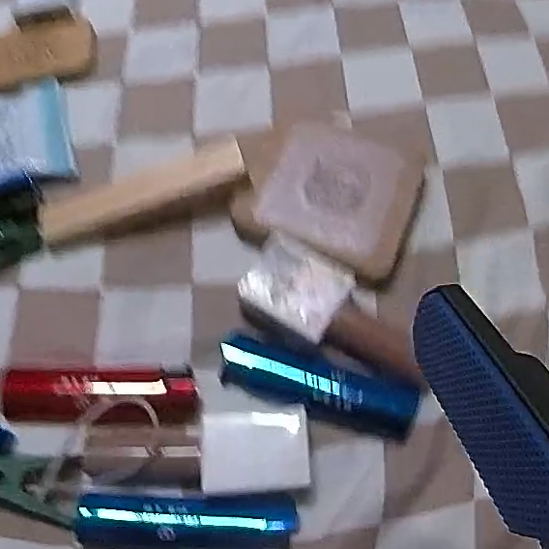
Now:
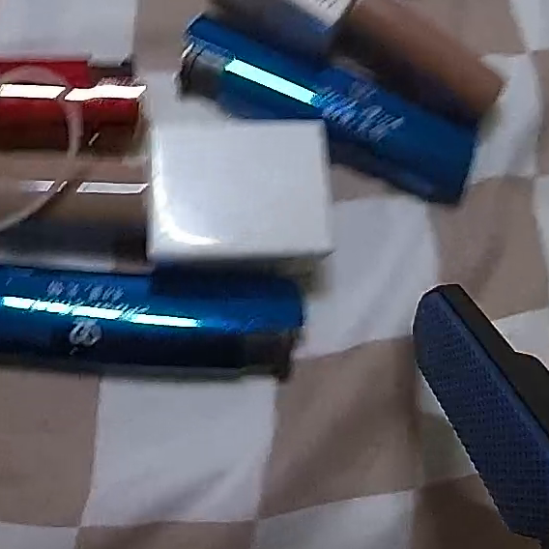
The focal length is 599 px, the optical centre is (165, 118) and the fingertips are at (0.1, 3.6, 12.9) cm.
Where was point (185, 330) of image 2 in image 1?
[226, 528]
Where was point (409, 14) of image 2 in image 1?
[372, 319]
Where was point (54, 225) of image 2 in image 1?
[146, 473]
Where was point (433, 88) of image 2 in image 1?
[389, 368]
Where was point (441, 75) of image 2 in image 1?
[394, 360]
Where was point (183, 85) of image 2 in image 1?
[223, 378]
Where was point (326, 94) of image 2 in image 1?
[316, 376]
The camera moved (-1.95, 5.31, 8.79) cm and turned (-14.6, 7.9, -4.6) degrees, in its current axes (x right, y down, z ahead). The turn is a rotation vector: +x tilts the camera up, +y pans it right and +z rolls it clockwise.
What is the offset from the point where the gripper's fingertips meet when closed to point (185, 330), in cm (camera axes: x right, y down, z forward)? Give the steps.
In image 1: (226, 528)
Lens distortion: too large to triangulate
Depth by eye ≈ 11.8 cm
Right of the camera ≈ 0.4 cm
Down from the camera ≈ 4.4 cm
Offset = (right, down, depth) - fingertips = (0.4, 4.4, 11.8) - (0.1, 3.6, 12.9) = (0.3, 0.8, -1.1) cm
Between the fingers? yes
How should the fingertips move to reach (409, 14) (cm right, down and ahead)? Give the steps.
In image 1: (372, 319)
Lens distortion: too large to triangulate
Depth by eye ≈ 14.6 cm
Right of the camera ≈ 6.4 cm
Down from the camera ≈ -2.7 cm
Offset = (right, down, depth) - fingertips = (6.4, -2.7, 14.6) - (0.1, 3.6, 12.9) = (6.3, -6.3, 1.7) cm
Between the fingers? no
